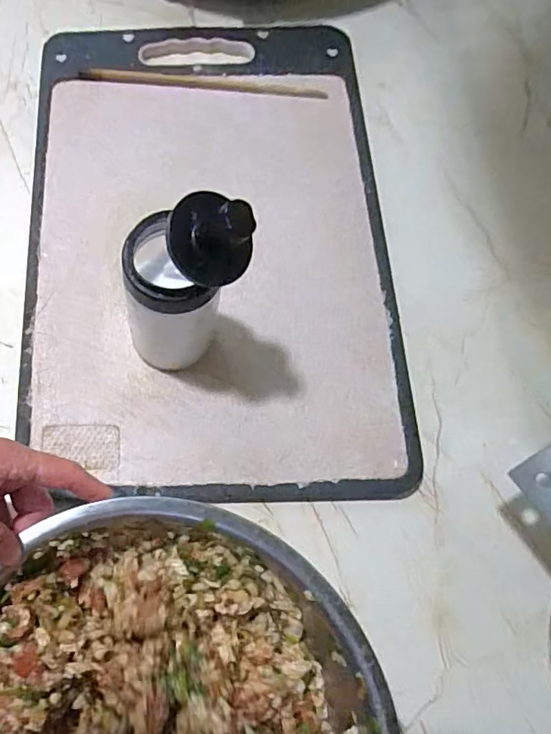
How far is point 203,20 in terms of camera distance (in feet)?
1.813

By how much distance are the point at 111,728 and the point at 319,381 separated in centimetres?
27.5

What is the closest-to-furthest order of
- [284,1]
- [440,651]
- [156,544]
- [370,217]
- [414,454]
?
[156,544]
[440,651]
[414,454]
[370,217]
[284,1]

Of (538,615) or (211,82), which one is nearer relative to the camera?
(538,615)

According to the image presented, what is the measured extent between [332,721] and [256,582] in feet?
0.312

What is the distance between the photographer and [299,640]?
0.318m

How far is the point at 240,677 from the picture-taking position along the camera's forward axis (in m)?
0.292

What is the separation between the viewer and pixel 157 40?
1.720 ft

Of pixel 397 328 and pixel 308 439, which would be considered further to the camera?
pixel 397 328

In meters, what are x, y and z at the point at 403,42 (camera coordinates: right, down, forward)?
(0.109, -0.307, 0.580)

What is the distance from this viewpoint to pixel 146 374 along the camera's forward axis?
1.280 ft

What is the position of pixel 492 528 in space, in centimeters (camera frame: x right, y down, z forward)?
(15.0, 12.3, 41.0)

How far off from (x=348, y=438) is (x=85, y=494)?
0.204m

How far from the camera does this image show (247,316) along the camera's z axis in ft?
1.376

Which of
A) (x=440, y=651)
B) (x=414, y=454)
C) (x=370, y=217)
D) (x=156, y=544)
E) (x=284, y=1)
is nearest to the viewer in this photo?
(x=156, y=544)

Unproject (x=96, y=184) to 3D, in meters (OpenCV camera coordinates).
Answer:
(-0.164, -0.159, 0.453)

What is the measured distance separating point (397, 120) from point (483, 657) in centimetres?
46.3

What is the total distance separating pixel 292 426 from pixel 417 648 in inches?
6.85

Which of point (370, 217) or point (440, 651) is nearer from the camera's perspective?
point (440, 651)

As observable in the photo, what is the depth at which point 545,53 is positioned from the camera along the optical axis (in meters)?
0.588

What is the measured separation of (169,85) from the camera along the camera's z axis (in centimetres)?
50.9

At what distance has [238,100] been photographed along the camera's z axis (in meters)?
0.515

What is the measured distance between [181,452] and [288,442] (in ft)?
0.263
